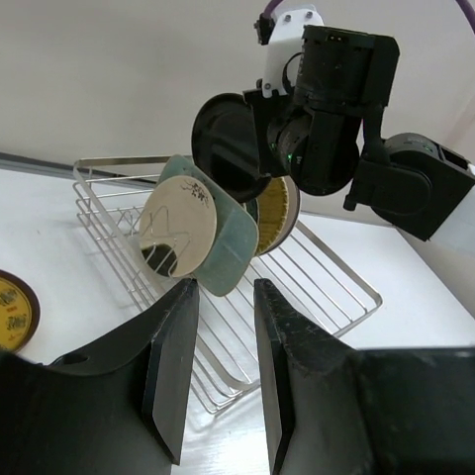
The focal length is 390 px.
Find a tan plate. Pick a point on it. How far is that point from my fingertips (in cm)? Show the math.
Where the fingertips would meet: at (224, 285), depth ~ 14.9 cm
Tan plate: at (178, 222), depth ~ 56.3 cm
Ahead = object depth - fingertip depth = 56.3 - 14.9 = 41.4 cm
Right of the fingertips ~ -8.2 cm
Down from the fingertips ~ -4.6 cm
Straight-line distance = sqrt(ahead**2 + right**2 + down**2) = sqrt(41.4**2 + (-8.2)**2 + (-4.6)**2) = 42.5 cm
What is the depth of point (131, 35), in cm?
60.2
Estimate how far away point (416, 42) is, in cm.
75.8
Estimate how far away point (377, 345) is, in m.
0.650
